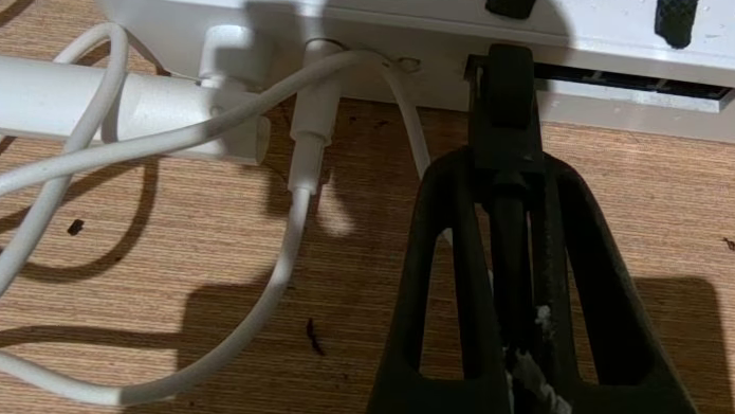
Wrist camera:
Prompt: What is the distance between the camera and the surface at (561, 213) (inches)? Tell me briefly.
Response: About 4.0 inches from the camera.

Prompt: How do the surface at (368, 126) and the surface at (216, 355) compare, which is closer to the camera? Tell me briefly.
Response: The surface at (216, 355).

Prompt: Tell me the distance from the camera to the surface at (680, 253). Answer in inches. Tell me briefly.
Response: 5.6 inches, roughly.

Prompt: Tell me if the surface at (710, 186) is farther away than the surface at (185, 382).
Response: Yes.

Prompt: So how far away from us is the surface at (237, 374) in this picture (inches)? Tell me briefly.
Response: That's 5.5 inches.

